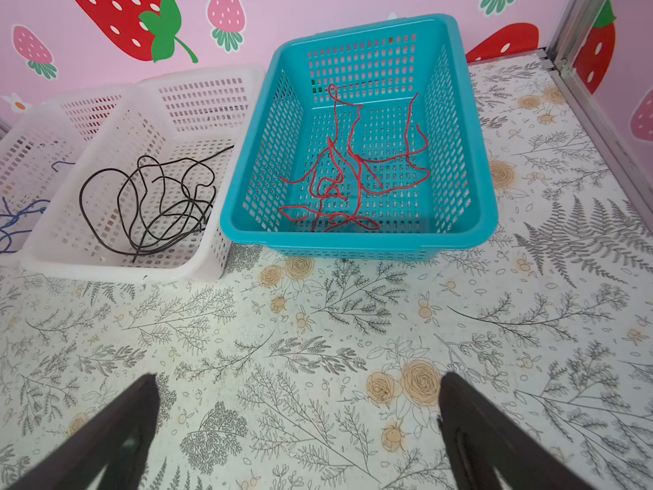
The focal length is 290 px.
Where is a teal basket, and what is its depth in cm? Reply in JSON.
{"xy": [393, 59], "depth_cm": 44.4}
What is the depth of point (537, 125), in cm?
39.5
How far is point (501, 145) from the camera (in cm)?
39.4
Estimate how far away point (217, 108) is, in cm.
51.2
